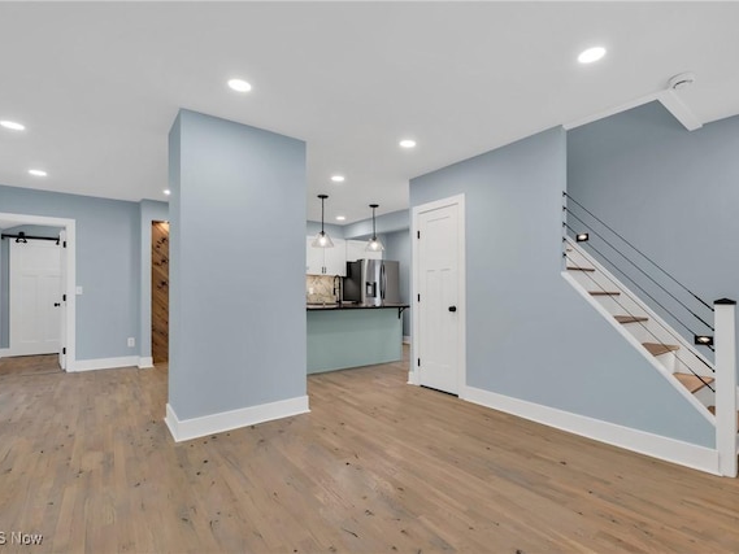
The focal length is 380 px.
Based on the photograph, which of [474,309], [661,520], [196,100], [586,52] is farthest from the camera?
[474,309]

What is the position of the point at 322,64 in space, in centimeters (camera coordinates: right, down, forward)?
(-29, -136, 242)

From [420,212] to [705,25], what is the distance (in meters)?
3.00

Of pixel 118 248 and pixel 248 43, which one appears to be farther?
pixel 118 248

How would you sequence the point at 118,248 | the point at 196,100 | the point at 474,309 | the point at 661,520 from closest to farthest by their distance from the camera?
the point at 661,520 → the point at 196,100 → the point at 474,309 → the point at 118,248

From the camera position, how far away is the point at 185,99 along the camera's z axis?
2.91 m

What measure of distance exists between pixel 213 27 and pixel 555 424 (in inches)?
149

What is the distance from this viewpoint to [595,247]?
4.03 m

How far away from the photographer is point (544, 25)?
78.6 inches

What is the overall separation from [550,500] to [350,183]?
4.23 metres

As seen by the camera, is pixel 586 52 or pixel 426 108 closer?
pixel 586 52

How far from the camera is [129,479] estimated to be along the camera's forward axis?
242cm

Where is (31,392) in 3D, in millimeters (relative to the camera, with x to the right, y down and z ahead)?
(-3907, 1342, 4551)

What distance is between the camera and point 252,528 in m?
1.89

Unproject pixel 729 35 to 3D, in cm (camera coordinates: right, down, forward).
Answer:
(203, -136, 203)

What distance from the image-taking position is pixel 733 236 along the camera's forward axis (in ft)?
9.98

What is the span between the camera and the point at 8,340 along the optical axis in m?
6.93

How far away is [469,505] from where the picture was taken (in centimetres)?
205

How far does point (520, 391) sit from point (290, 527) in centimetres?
244

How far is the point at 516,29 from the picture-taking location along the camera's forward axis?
2.04m

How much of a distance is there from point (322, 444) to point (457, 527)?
1303 mm

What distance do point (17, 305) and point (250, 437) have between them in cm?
670
